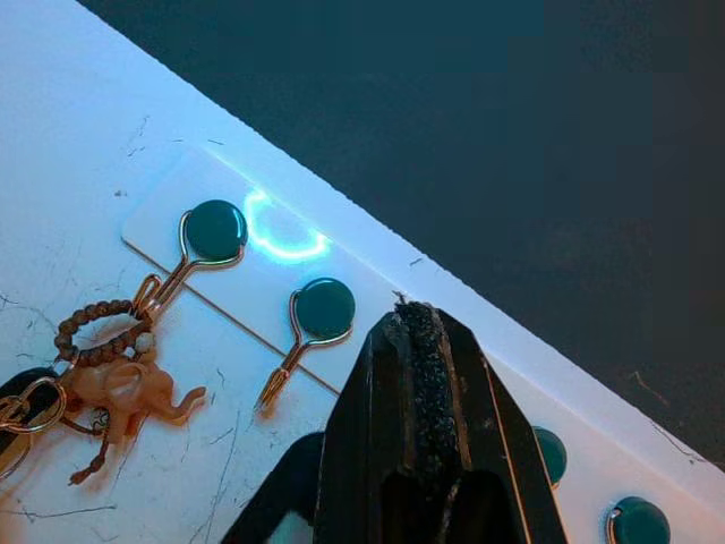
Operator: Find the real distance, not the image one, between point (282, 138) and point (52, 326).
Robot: 92 mm
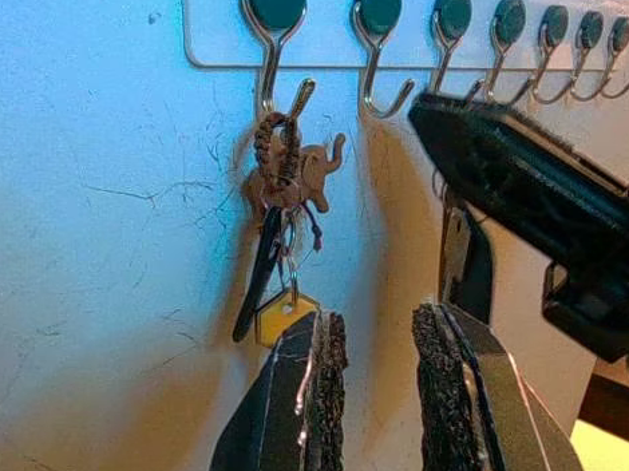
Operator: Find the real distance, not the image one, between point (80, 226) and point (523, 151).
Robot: 126 mm
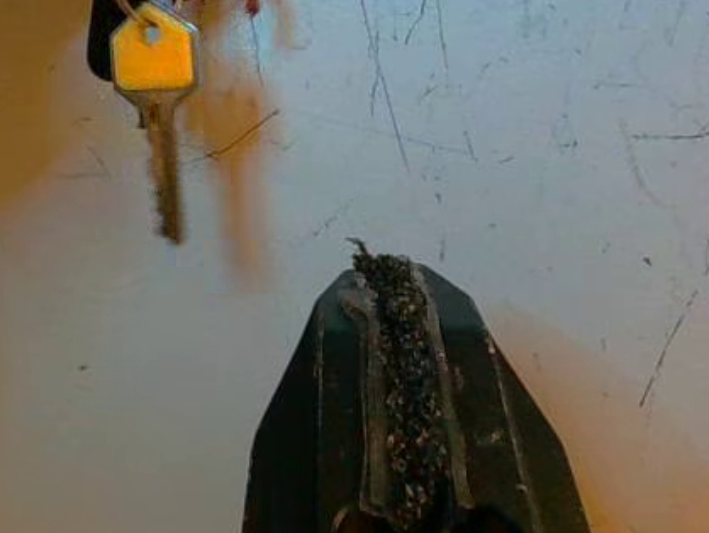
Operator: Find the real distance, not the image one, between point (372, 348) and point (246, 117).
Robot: 84 mm
